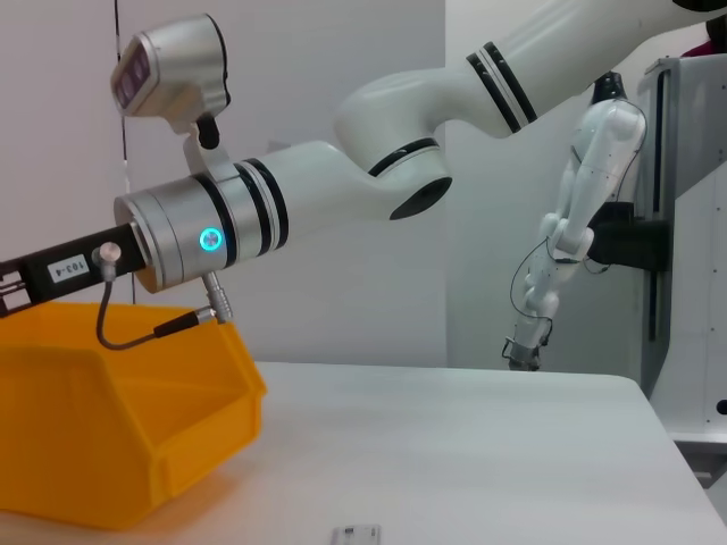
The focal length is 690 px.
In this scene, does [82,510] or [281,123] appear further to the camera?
[281,123]

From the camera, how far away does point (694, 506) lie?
451mm

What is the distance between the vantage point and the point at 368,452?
55.1cm

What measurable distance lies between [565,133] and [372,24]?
5.005 feet

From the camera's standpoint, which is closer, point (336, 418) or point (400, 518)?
point (400, 518)

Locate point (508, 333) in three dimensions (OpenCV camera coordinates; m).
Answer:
(0.507, 0.192, 2.304)

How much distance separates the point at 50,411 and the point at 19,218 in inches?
12.60

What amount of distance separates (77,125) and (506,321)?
175.3cm

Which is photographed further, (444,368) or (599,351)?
(599,351)

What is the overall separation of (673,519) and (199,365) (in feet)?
1.12

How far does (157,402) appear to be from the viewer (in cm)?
54.1

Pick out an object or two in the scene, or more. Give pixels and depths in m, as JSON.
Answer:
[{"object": "yellow trash can", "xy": [103, 421], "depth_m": 0.410}]

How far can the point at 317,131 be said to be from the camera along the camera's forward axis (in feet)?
2.71

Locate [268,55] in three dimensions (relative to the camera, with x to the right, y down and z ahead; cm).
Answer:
(-10.3, -26.2, 82.5)

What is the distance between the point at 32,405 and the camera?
0.43 meters

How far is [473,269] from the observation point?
2.30 metres

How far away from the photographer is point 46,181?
715 mm

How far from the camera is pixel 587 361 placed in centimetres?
218.8
